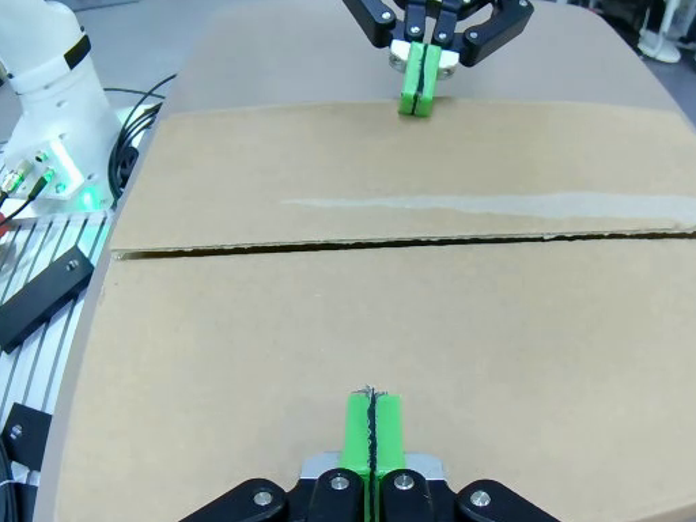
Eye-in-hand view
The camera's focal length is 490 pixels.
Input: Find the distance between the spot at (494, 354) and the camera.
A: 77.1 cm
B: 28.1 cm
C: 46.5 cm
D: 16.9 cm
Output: D
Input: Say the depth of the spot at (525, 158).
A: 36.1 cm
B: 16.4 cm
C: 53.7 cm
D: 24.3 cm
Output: D
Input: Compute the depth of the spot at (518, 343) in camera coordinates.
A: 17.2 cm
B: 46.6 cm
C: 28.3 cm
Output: A
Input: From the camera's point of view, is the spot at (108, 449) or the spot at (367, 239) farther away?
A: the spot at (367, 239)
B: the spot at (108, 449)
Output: A
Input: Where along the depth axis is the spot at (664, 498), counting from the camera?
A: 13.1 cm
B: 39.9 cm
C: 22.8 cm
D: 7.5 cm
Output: A
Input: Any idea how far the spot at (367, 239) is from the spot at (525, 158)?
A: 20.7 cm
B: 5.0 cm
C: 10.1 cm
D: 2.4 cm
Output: C
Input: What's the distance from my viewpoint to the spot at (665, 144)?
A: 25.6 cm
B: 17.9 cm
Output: A
